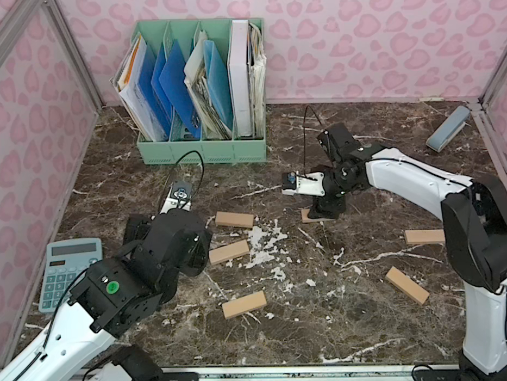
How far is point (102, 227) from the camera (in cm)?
97.8
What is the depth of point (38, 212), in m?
0.986
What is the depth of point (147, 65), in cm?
101.2
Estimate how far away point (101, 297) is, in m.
0.485
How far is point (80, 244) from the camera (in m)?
0.905
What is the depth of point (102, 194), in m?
1.040
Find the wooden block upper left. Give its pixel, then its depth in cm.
(238, 220), 98.6 cm
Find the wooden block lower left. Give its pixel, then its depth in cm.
(256, 301), 85.8 cm
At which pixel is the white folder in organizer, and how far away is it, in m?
(239, 74), 0.961 m
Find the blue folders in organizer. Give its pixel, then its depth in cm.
(167, 90), 100.8 cm
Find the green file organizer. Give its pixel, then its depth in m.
(188, 91), 0.973 m
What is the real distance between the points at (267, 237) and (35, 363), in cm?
57.4
